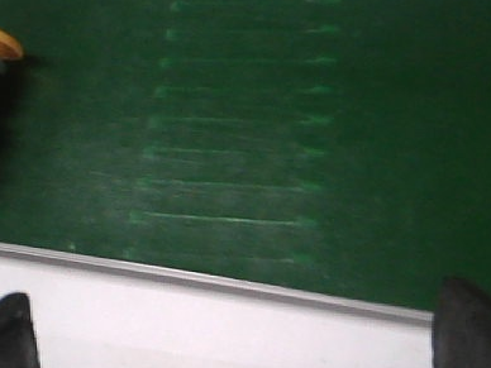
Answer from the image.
What's the remaining forward stroke to the dark green conveyor belt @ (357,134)? Roughly is fine.
6 in more.
With a tolerance of 0.8 in, is the gripper pointed at the dark green conveyor belt? Yes or no?
No.
